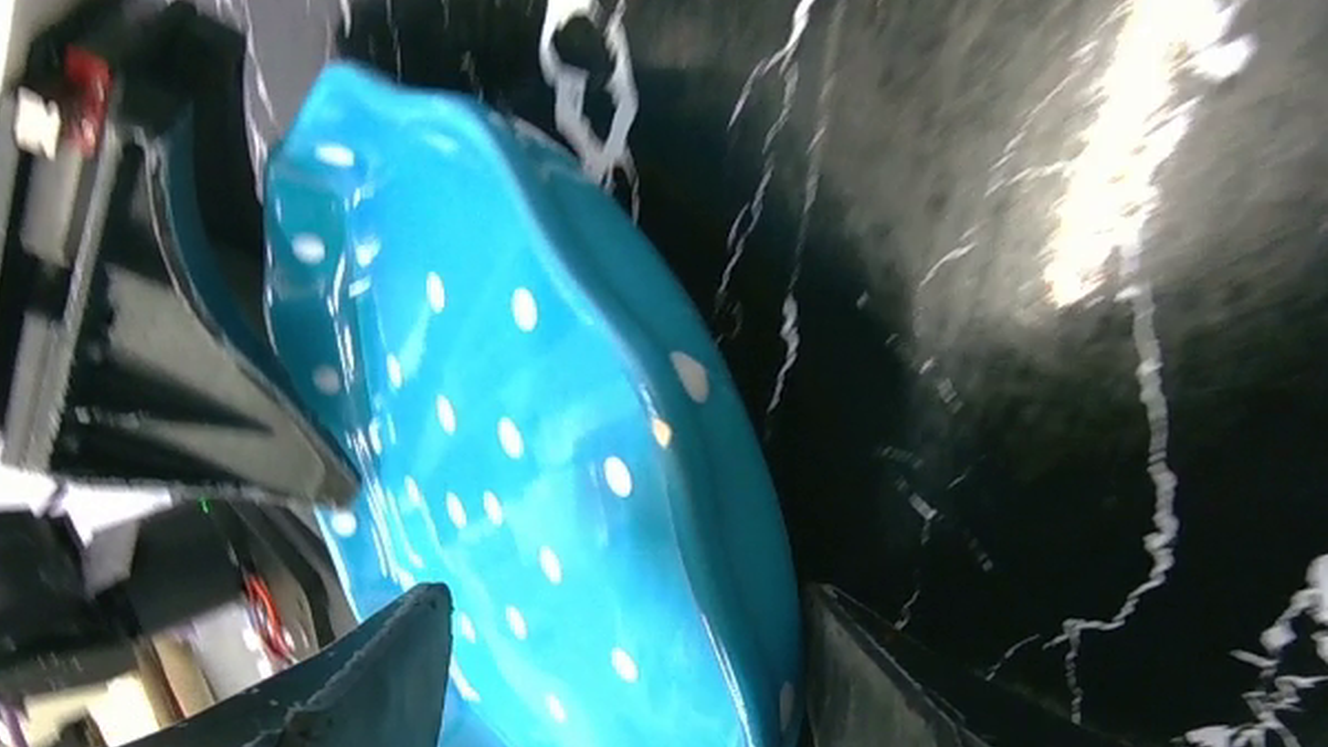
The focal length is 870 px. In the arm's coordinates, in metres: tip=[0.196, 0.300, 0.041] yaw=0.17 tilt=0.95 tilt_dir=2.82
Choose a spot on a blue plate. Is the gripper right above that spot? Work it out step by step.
Blue plate: at (544, 361)
Going straight down, the gripper lands at: (731, 553)
Error right in the image ≈ -0.031 m
Error up in the image ≈ 0.035 m
Image right, in the arm's axes = (cos(yaw), sin(yaw)) = (cos(0.17), sin(0.17)) = (0.986, 0.169)
Image up, in the arm's axes = (-sin(yaw), cos(yaw)) = (-0.169, 0.986)
Move = error right · image right + error up · image up = -0.031 · (0.986, 0.169) + 0.035 · (-0.169, 0.986) = (-0.036, 0.029) m
Target = tip + move = (0.196, 0.300) + (-0.036, 0.029) = (0.160, 0.329) m
Distance to move = √((-0.036)² + 0.029²) = 0.046 m
Lined up (within 0.02 m)? 0.046 ≥ 0.02, so no
